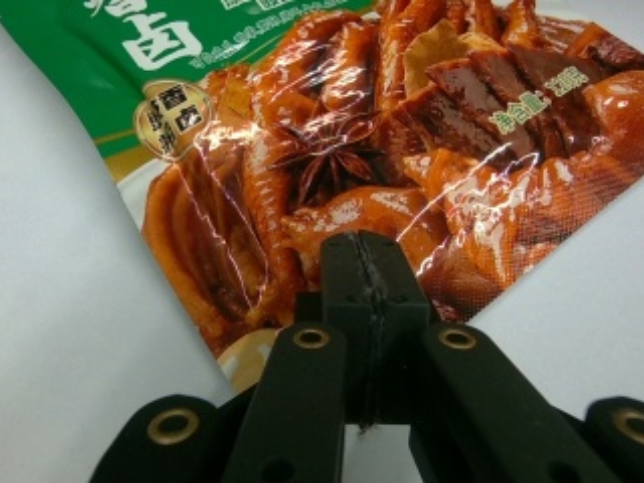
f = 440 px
How far away from the viewer does the surface at (608, 361) sit? A rough figure will do. Answer in a sentence.
Answer: The scene depth at the surface at (608, 361) is 11 centimeters.
Any pouch in view?
Answer: yes
how far is the surface at (534, 308) from the surface at (383, 89) in real life
A rough figure will do. Answer in a sentence.
Answer: From the surface at (383, 89) to the surface at (534, 308) it is 8 centimeters.
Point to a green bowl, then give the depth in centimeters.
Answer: This image doesn't seem to have a green bowl in it.
